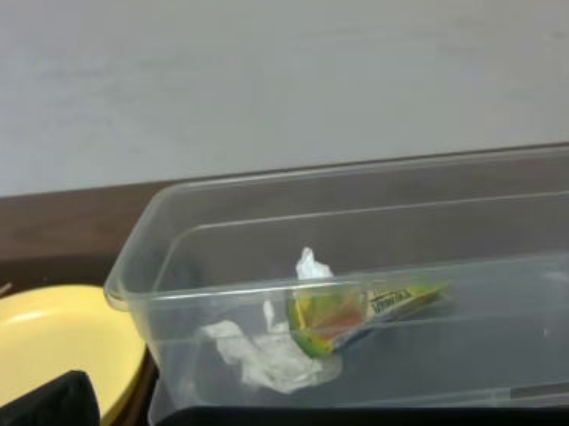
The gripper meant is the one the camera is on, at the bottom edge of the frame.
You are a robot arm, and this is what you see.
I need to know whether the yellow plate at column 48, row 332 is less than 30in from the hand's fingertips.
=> Yep
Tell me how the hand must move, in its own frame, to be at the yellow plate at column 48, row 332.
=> 8.7in to the left; 6.2in down; 9.5in forward
